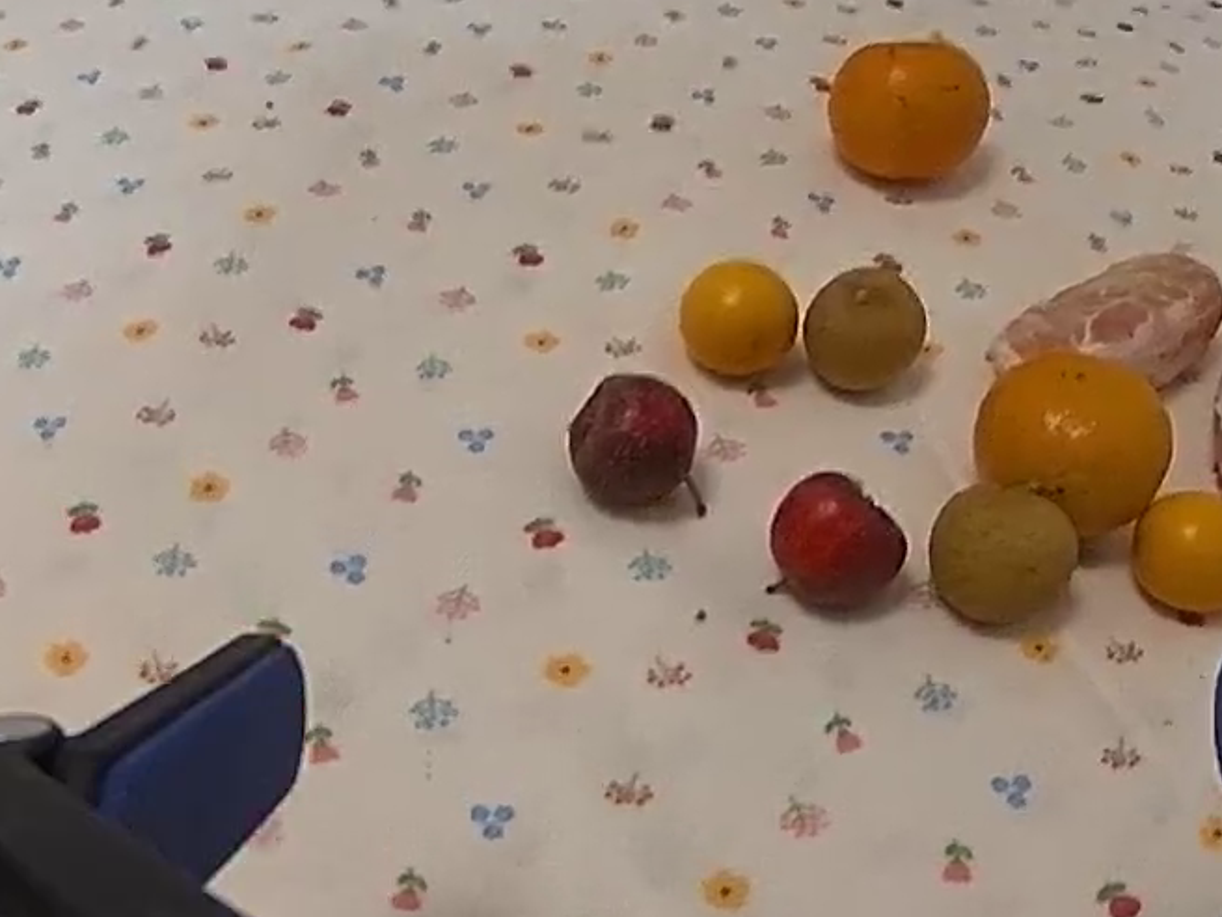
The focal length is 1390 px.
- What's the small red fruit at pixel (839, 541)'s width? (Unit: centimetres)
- About 2.5 centimetres
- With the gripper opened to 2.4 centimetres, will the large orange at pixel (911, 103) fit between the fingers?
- No
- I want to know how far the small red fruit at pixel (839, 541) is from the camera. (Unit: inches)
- About 9.7 inches
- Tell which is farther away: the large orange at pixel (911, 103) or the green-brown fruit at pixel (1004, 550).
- The large orange
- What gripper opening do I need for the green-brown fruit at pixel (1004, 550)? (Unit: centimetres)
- About 2.8 centimetres
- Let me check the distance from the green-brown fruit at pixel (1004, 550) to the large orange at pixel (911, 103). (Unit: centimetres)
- About 14.3 centimetres
